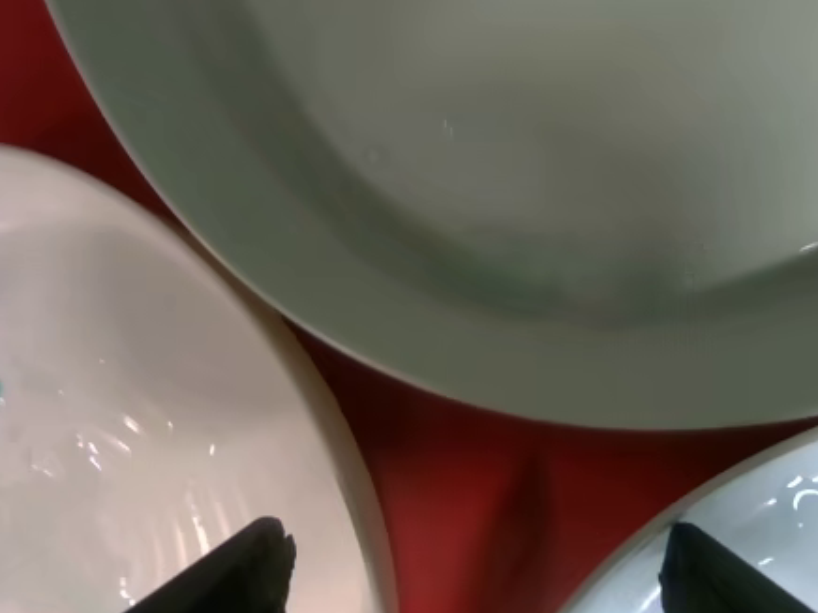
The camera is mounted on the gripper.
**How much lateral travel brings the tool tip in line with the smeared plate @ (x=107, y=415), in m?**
0.091 left

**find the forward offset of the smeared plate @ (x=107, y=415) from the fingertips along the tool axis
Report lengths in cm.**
5.6

